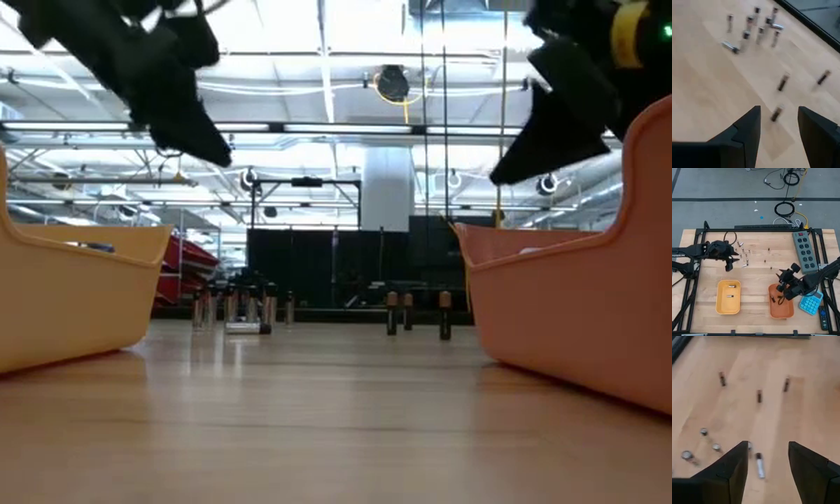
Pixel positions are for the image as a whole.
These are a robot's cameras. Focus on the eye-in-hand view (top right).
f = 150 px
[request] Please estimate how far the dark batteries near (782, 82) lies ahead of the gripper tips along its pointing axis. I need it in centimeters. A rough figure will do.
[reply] 16
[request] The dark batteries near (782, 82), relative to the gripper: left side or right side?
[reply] right
